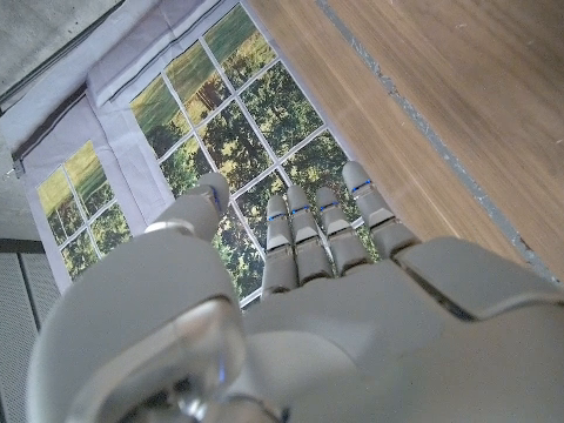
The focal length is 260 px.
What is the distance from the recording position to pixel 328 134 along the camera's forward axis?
56.2 centimetres

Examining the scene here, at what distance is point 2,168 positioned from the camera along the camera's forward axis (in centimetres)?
100.5

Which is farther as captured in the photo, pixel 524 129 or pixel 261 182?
pixel 261 182

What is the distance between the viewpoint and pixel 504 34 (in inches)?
5.54

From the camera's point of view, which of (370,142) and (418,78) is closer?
(418,78)

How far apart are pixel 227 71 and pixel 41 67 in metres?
0.654

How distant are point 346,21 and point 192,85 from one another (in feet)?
1.656

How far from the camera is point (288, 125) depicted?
59.0cm

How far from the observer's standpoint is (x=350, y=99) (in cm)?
39.2

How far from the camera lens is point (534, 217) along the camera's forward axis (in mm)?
190

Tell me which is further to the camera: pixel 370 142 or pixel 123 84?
pixel 123 84

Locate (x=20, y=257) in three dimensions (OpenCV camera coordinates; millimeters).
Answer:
(-1223, 201, 1229)

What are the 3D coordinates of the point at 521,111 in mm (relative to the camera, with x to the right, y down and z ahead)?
(142, -55, 155)

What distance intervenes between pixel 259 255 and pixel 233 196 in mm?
139

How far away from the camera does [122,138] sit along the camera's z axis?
71.4 centimetres

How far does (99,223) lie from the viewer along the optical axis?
0.702 meters

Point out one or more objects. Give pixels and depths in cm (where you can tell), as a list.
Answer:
- paned window [208,129]
- wooden bench [502,106]: 16.5 cm

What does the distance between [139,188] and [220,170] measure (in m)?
0.232
